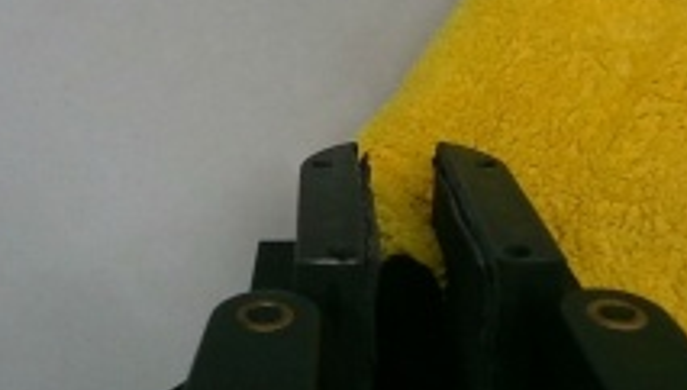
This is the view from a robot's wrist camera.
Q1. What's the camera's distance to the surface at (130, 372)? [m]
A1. Approximately 0.109 meters.

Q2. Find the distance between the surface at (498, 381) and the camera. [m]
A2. Approximately 0.078 meters.

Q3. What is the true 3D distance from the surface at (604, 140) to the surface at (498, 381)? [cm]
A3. Approximately 5.3 centimeters.

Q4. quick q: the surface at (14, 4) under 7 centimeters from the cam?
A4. No.

